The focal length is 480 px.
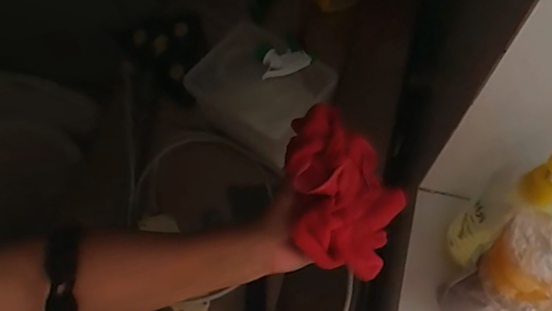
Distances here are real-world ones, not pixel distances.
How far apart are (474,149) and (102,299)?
1.591 ft

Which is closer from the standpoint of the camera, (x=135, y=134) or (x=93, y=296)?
(x=93, y=296)

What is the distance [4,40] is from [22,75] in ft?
0.66

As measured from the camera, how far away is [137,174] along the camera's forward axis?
0.85 m

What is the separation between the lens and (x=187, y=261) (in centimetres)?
42.1

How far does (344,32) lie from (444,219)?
404mm

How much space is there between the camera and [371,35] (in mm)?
866

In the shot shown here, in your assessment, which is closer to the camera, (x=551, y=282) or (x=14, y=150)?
(x=551, y=282)

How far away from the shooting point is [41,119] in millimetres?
1248

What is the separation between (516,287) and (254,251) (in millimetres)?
242

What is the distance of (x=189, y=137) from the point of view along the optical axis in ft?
2.70

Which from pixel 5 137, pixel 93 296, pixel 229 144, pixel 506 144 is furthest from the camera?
pixel 5 137

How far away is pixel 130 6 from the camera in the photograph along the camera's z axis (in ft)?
4.05

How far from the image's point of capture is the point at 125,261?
0.41 meters

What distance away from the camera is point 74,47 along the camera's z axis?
1.34 meters

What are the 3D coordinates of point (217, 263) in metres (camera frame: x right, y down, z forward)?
(-0.052, 0.096, 0.429)

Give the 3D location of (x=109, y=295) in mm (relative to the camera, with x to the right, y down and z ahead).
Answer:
(-140, 118, 405)

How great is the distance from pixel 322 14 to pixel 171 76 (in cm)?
30.8

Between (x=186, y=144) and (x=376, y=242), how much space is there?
429mm

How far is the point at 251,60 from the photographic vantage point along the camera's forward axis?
732 mm

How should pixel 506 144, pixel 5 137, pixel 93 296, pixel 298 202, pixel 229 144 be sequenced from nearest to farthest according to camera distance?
pixel 93 296, pixel 298 202, pixel 506 144, pixel 229 144, pixel 5 137

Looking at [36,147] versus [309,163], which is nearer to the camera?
[309,163]

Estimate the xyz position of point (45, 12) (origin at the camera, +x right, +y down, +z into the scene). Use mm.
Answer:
(-593, -366, 1239)
